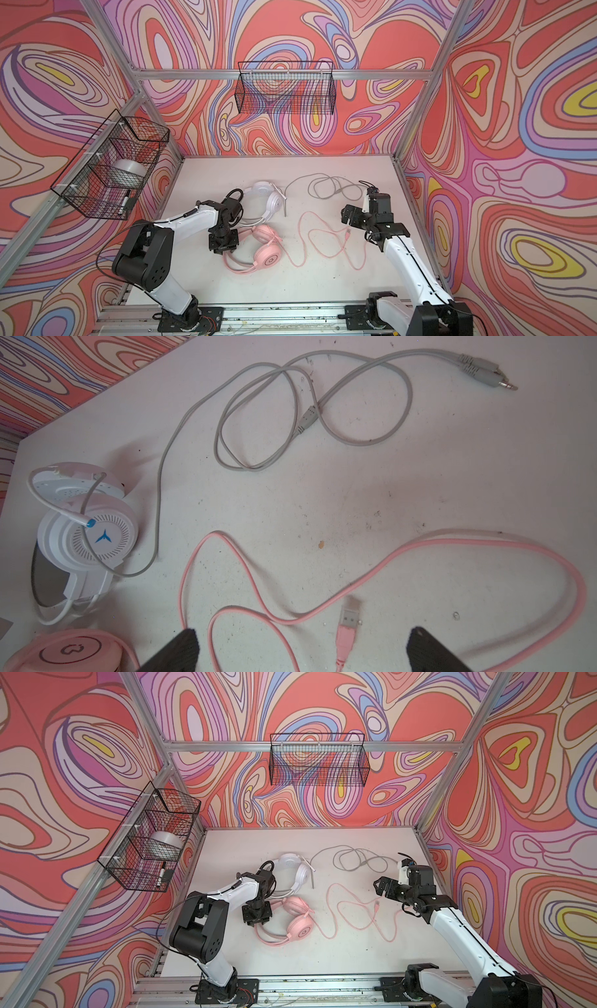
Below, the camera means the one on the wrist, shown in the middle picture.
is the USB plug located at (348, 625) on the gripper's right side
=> Yes.
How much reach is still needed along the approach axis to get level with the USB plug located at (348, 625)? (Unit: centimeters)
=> Around 7.3 centimeters.
